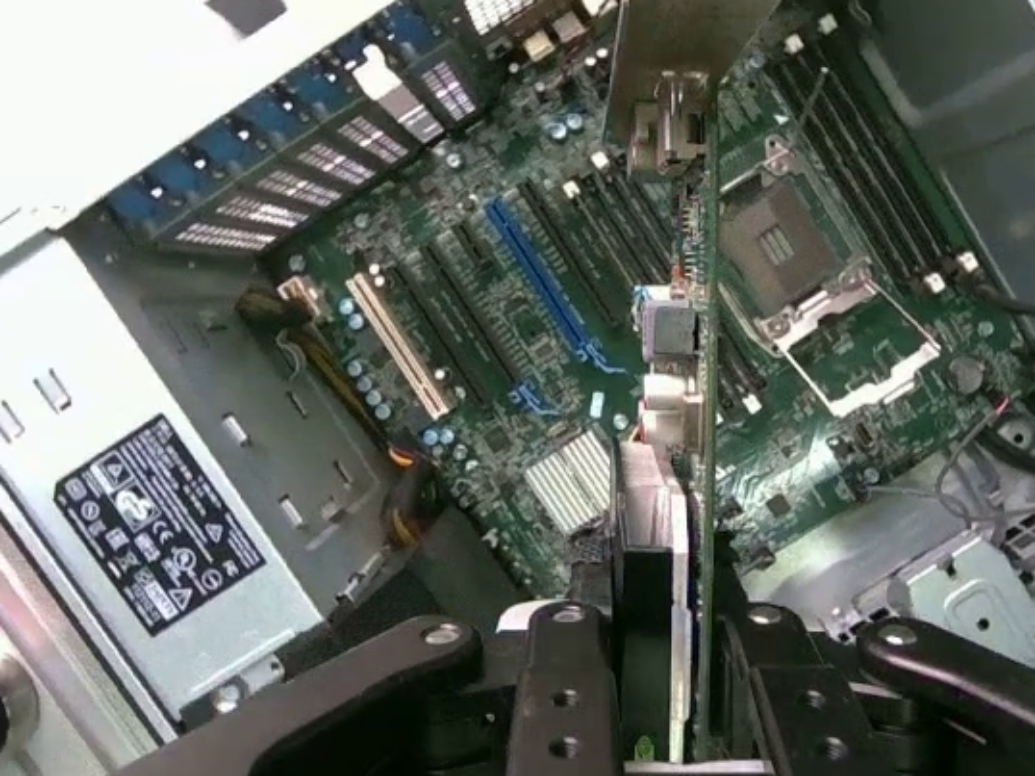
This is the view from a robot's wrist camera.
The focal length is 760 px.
1. To bring the green motherboard at pixel column 501, row 253 to the dark label, should the robot move it toward the left or the right side of the image? Format: JSON
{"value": "left"}
2. If the dark label is your reference, is the green motherboard at pixel column 501, row 253 up or down in this image? Format: JSON
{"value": "up"}
3. Is the width of the dark label shorter than 3 centimeters? Format: JSON
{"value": false}
4. To reach where the dark label sits, must the green motherboard at pixel column 501, row 253 move closer to the camera or farther from the camera? Format: JSON
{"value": "closer"}
